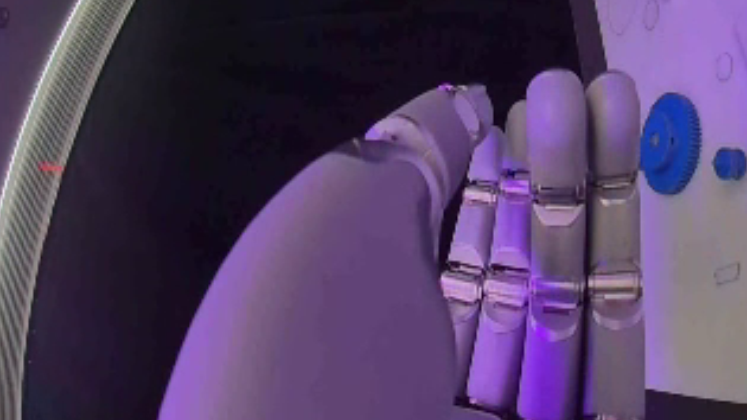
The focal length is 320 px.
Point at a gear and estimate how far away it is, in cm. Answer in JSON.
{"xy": [669, 145], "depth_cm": 17.3}
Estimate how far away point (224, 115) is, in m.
0.800
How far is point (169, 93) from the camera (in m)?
0.855
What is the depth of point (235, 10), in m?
0.878
